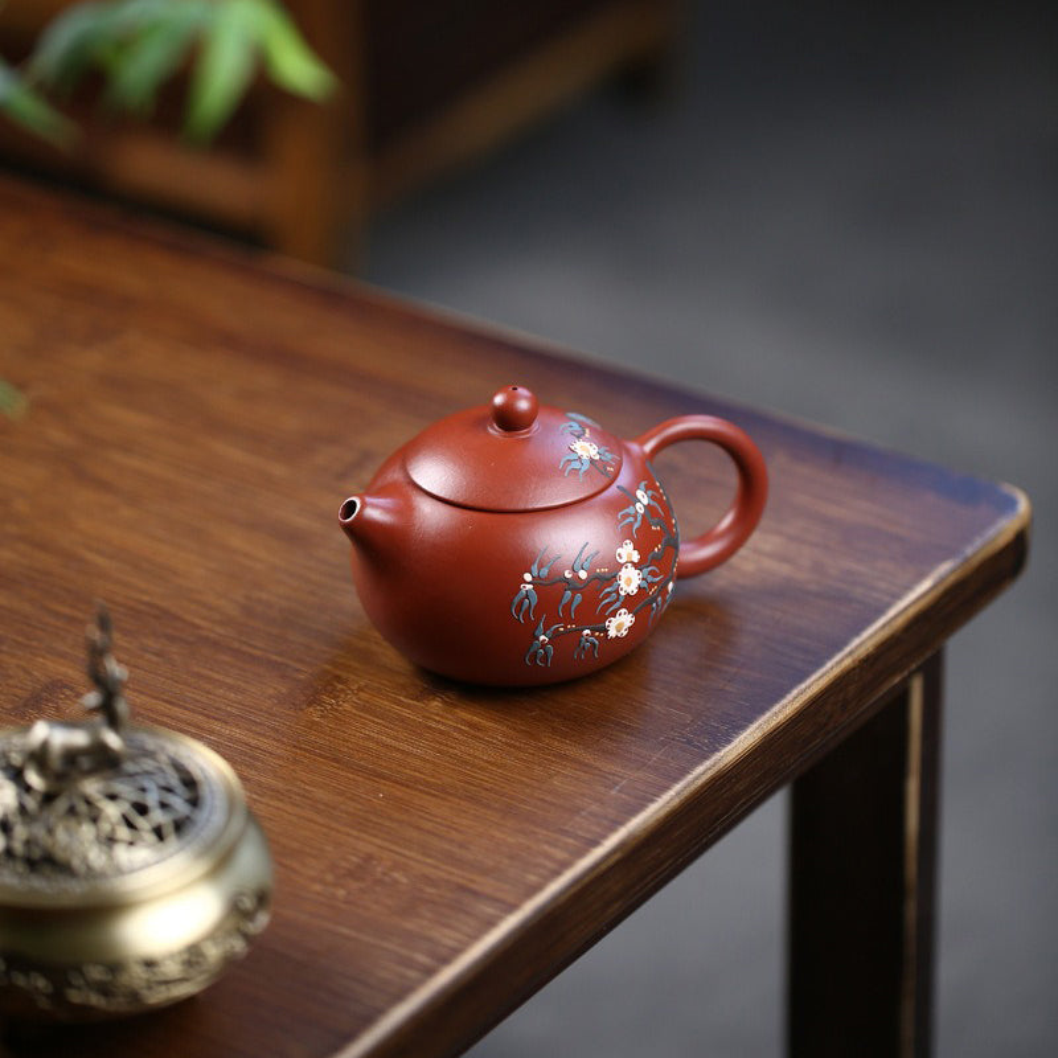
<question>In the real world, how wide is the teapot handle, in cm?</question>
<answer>3.8</answer>
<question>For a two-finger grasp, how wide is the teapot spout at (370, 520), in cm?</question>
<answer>1.9</answer>
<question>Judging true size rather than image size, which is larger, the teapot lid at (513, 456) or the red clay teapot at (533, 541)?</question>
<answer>red clay teapot</answer>
